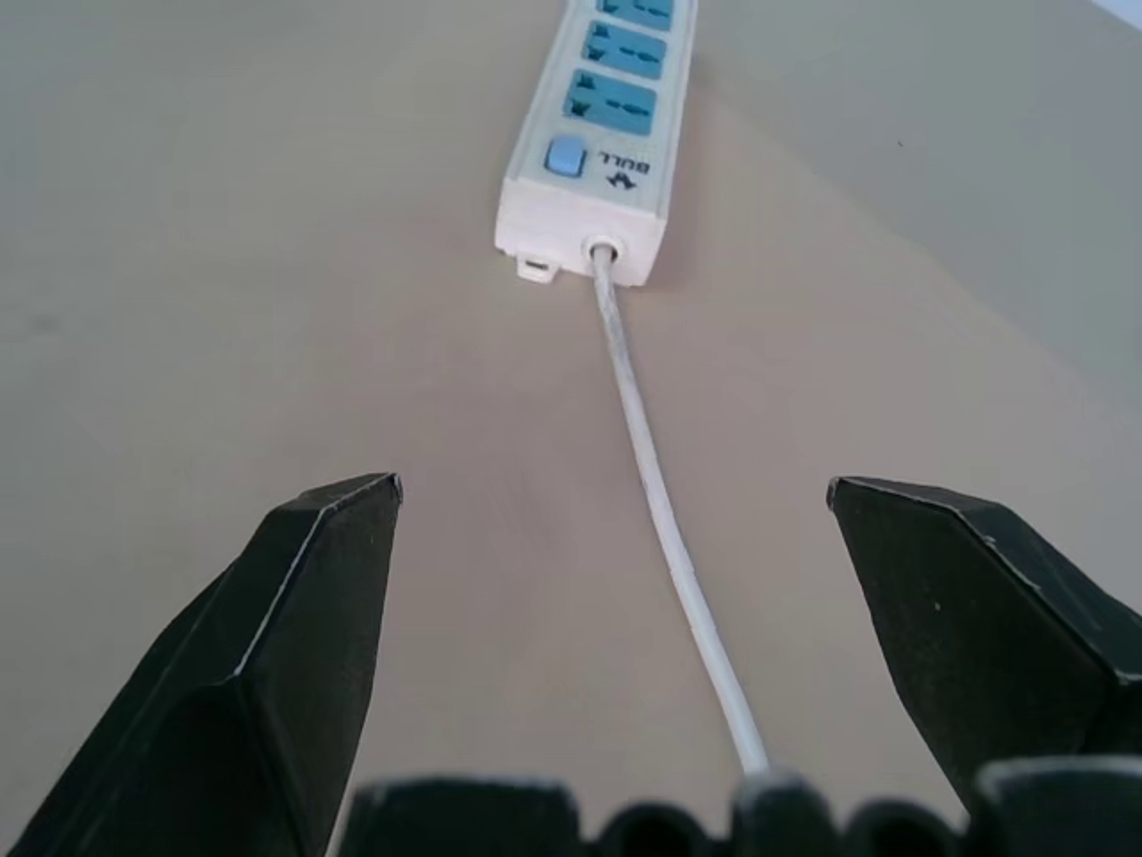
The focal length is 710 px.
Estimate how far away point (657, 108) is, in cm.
26.7
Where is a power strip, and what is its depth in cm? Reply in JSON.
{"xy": [589, 177], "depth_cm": 23.6}
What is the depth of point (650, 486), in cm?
22.2
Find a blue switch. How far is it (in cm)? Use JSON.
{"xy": [568, 150], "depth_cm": 23.8}
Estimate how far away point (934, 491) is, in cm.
8.3
